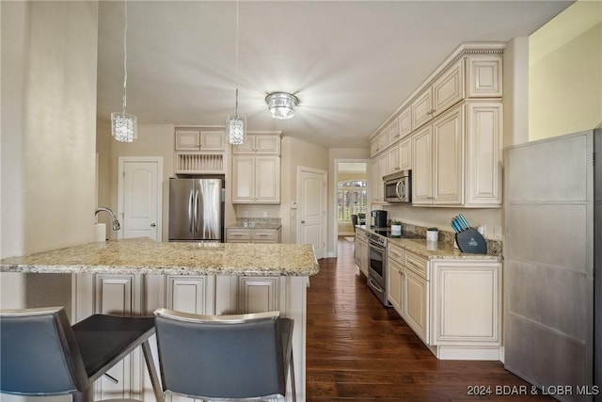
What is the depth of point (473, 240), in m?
2.13
